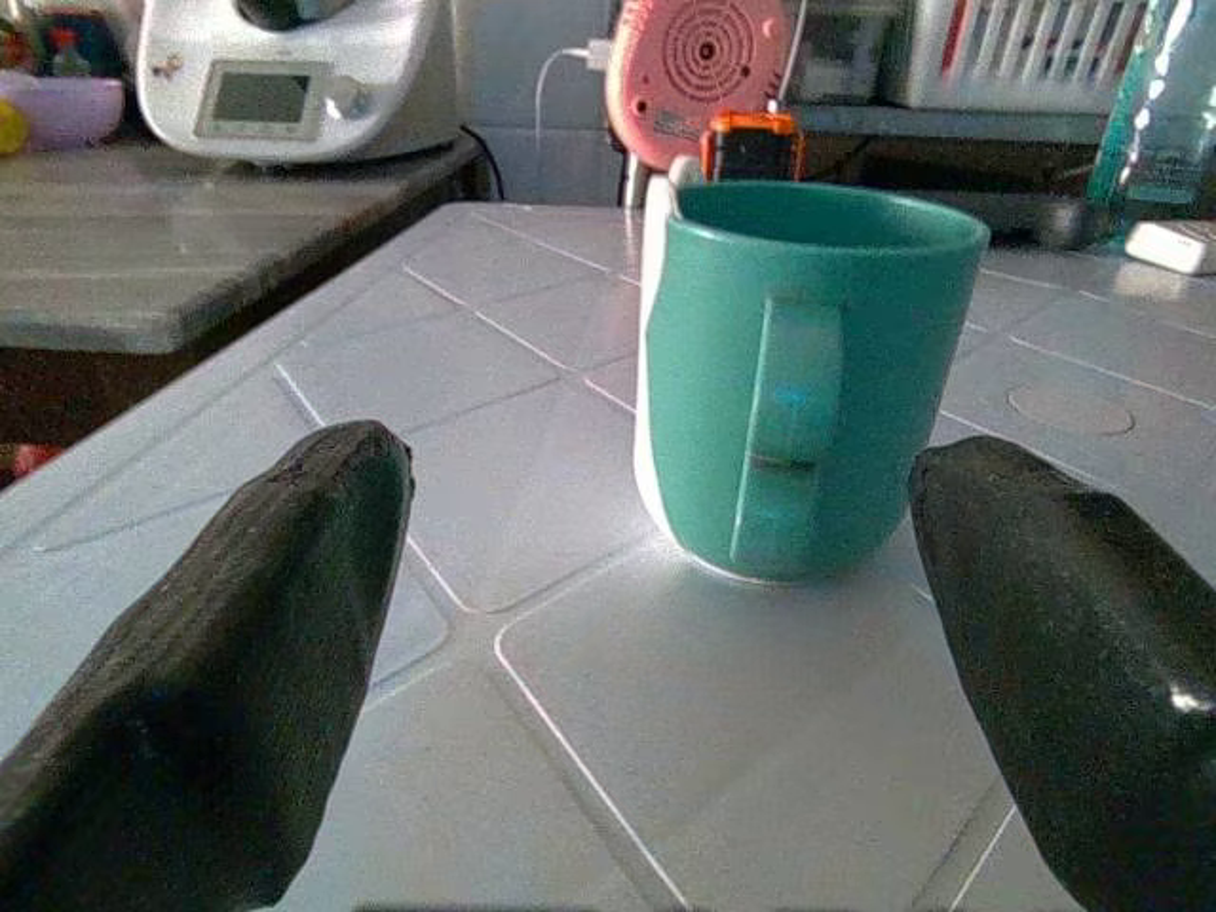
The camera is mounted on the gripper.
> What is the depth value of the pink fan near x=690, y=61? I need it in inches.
22.6 in.
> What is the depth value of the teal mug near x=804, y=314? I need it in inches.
6.2 in.
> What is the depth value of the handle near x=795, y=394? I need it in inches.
6.0 in.
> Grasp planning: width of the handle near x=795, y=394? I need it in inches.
0.6 in.
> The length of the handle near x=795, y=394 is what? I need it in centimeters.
5.6 cm.
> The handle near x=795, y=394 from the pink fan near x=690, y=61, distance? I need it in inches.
19.9 in.
